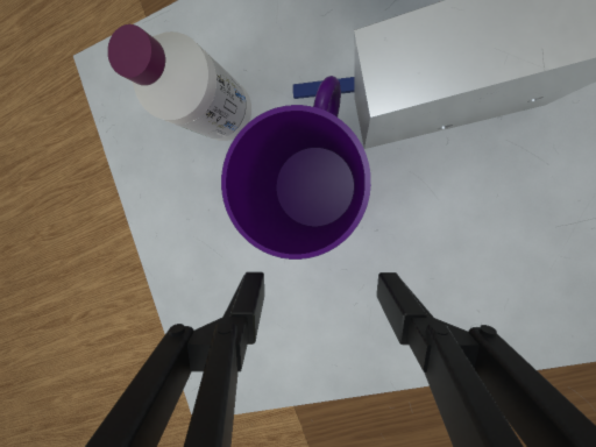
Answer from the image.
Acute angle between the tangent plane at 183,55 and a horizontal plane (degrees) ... 55
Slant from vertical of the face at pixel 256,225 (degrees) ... 3
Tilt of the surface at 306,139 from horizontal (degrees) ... 85
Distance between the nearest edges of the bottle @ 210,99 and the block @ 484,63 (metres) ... 0.10
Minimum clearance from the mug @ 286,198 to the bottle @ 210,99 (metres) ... 0.04
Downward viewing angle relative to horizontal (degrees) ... 77
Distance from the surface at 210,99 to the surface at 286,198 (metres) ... 0.11
